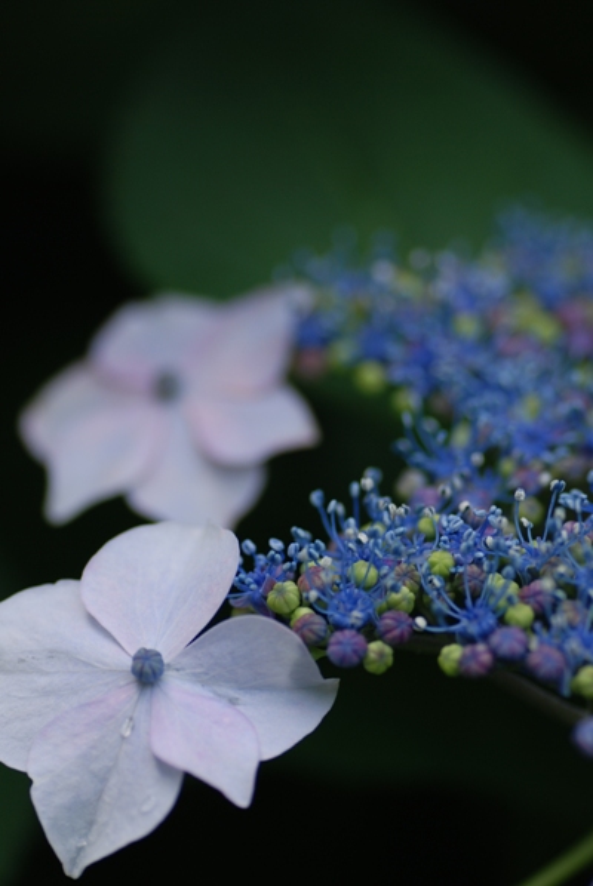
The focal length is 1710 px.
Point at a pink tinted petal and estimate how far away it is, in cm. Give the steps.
Position in the image: (100, 778)
Edge pixels: (74, 876), (123, 688)
Span in pixels = sqrt((123 - 74)^2 + (876 - 688)^2) = 194 px
Physical span: about 1.8 cm
Depth = focal length * physical span / span in pixels = 1710 * 1.8 / 194 = 15.9 cm
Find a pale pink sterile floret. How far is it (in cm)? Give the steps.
Position in the image: (174, 408)
Edge pixels: (49, 470), (289, 351)
Span in pixels = sqrt((289 - 49)^2 + (470 - 351)^2) = 268 px
Physical span: about 3.6 cm
Depth = focal length * physical span / span in pixels = 1710 * 3.6 / 268 = 23.0 cm
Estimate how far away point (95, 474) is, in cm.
22.1
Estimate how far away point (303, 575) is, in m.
0.17
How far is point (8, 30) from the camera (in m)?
0.28
